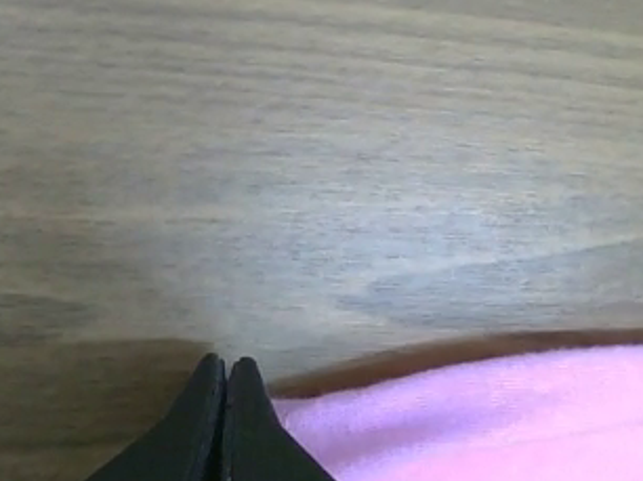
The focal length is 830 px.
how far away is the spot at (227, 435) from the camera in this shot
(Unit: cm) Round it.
10 centimetres
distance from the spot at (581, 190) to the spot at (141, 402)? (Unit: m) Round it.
0.10 metres
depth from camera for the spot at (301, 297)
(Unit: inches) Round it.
6 inches
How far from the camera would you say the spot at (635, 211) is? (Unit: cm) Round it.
19 centimetres
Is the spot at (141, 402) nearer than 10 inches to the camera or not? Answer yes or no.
Yes
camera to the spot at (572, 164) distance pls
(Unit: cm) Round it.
18 centimetres
